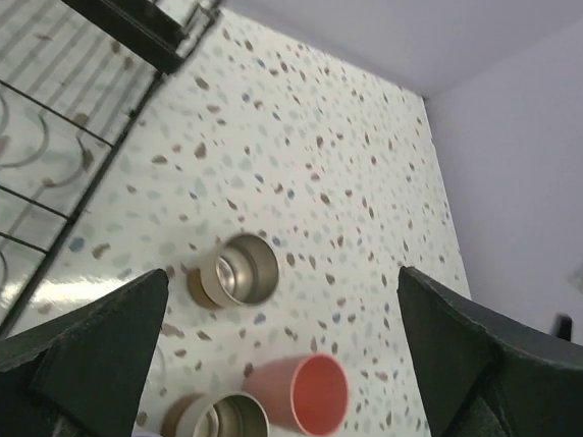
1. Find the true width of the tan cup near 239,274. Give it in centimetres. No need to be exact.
Around 10 centimetres, I'd say.
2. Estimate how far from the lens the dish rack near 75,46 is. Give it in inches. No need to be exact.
About 17 inches from the camera.
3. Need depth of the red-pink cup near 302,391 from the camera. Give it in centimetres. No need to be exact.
44 centimetres from the camera.
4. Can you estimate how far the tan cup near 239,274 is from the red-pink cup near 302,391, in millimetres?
That's roughly 149 millimetres.
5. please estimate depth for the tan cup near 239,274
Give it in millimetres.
Depth: 470 millimetres.
